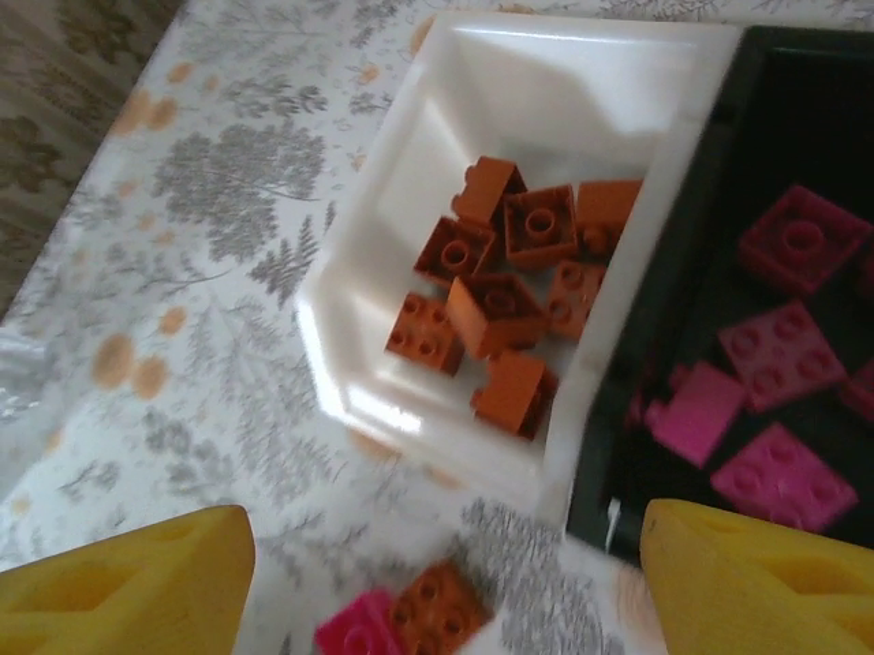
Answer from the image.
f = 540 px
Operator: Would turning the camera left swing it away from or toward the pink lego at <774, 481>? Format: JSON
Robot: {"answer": "away from"}
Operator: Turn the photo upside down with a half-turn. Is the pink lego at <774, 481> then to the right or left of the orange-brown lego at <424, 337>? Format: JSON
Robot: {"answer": "left"}
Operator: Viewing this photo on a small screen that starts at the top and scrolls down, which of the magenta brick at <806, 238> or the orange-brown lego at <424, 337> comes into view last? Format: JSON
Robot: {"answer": "the orange-brown lego"}
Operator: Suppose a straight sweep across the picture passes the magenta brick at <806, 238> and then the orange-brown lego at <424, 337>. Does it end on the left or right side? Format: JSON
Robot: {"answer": "left"}
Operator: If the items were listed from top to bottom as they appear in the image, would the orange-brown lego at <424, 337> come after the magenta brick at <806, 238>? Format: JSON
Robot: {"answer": "yes"}
